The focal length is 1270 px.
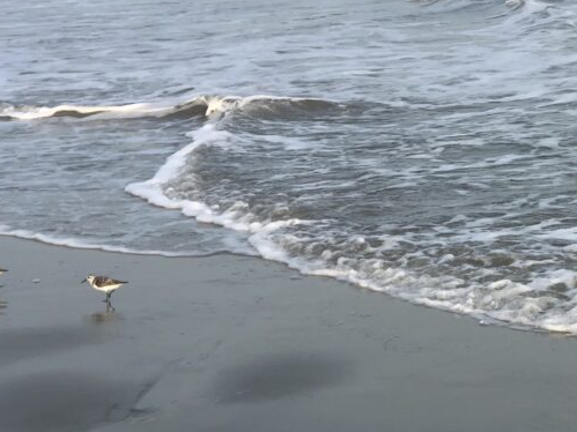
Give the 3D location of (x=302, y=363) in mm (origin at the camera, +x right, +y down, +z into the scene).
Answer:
(56, 601, 5247)

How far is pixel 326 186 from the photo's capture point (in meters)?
7.88

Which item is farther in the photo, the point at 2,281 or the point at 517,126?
the point at 517,126

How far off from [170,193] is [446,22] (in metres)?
7.77

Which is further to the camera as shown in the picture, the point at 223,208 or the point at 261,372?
the point at 223,208

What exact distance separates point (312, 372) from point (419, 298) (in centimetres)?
97

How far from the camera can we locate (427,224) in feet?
22.8

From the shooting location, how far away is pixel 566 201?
7171 mm

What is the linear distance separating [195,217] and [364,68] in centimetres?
492

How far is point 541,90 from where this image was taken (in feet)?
34.0

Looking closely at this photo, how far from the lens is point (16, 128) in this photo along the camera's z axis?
33.9 ft

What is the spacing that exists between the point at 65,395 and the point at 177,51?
361 inches

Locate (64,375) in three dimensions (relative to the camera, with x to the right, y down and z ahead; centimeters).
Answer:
(-92, 66, 525)

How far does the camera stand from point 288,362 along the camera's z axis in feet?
17.3

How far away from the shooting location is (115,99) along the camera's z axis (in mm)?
11163

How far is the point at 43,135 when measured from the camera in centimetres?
1003

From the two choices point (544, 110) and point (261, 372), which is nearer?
point (261, 372)

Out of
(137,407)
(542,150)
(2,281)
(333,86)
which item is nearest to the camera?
(137,407)

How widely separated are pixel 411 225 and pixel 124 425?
8.76 ft

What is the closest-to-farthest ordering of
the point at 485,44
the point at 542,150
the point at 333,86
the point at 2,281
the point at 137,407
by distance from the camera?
the point at 137,407 → the point at 2,281 → the point at 542,150 → the point at 333,86 → the point at 485,44

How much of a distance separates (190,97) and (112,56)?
124 inches

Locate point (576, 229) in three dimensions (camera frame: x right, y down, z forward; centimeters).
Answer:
(150, 7, 667)

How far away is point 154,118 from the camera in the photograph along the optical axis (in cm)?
1042
